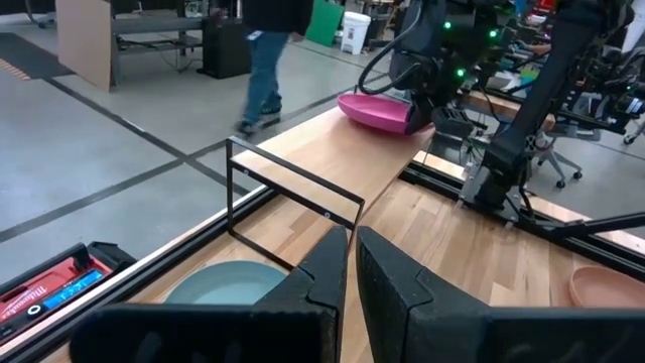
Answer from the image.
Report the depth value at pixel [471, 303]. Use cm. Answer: 6.0
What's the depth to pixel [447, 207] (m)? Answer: 0.717
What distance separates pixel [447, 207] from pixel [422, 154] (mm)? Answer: 217
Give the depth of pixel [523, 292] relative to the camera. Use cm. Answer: 53.9
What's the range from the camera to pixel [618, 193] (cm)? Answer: 294.4
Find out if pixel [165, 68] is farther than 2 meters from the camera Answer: Yes
